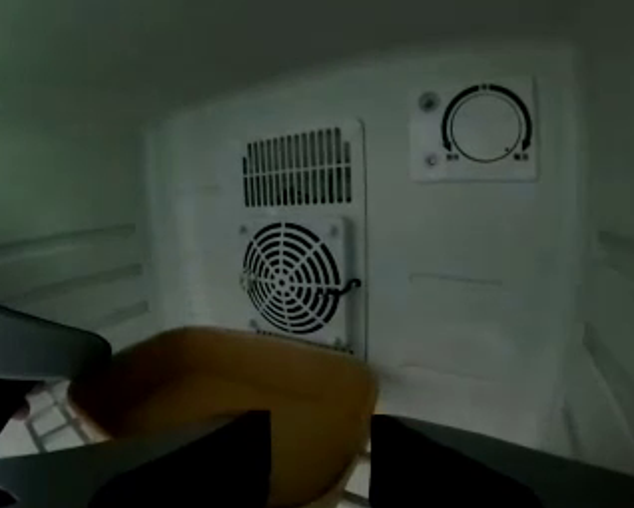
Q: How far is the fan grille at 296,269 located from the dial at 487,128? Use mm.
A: About 139 mm
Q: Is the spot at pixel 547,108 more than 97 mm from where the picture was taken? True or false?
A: True
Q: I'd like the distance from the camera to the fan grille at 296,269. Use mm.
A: About 196 mm
